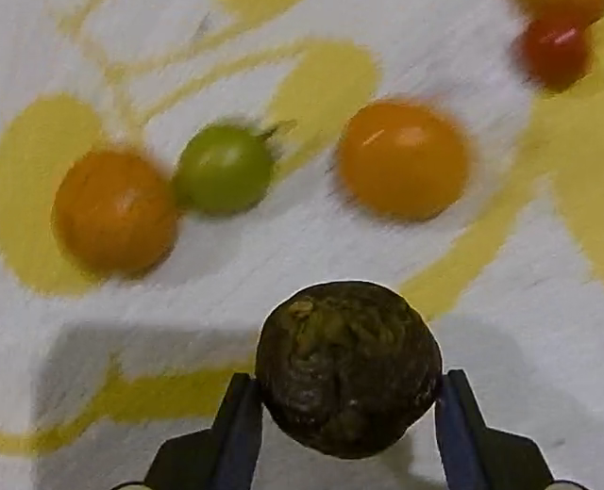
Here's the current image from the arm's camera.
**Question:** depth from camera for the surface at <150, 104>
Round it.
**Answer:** About 8 inches

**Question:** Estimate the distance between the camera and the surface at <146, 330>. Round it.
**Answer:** About 7 inches

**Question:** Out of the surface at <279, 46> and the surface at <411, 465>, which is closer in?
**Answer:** The surface at <411, 465>

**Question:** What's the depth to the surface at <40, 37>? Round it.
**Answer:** About 8 inches

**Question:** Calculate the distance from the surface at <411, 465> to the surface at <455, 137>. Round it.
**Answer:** About 4 inches

